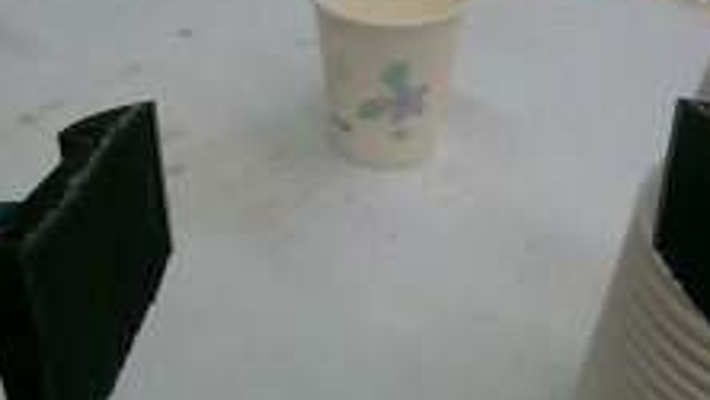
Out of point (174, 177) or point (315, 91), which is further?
point (315, 91)

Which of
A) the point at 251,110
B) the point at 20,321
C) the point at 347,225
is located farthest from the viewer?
the point at 251,110

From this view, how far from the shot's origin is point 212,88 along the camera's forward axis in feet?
1.275

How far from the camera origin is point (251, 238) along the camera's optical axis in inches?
11.58

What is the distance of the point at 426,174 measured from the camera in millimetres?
328

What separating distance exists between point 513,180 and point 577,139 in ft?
0.168

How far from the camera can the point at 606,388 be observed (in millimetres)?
177

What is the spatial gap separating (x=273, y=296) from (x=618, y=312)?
0.140 meters

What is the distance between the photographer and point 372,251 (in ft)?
0.947

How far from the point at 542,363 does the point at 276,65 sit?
239 mm

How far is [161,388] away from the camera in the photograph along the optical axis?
0.238 meters

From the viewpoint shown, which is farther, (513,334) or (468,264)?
(468,264)

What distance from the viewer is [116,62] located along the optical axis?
410 mm

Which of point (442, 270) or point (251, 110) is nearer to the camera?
point (442, 270)

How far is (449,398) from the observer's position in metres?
0.235

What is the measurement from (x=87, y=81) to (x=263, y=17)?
125mm

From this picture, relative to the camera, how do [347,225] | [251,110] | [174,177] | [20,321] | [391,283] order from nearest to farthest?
[20,321]
[391,283]
[347,225]
[174,177]
[251,110]

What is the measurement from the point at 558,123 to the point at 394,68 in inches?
4.57

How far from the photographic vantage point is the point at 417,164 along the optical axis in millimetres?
334

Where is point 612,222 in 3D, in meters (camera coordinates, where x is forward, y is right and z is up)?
(0.302, 0.112, -0.010)

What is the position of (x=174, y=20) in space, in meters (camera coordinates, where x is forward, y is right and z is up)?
(0.453, -0.118, 0.118)

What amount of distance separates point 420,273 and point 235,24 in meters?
0.246

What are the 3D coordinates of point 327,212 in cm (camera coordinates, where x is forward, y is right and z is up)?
(30.6, -1.2, -0.5)
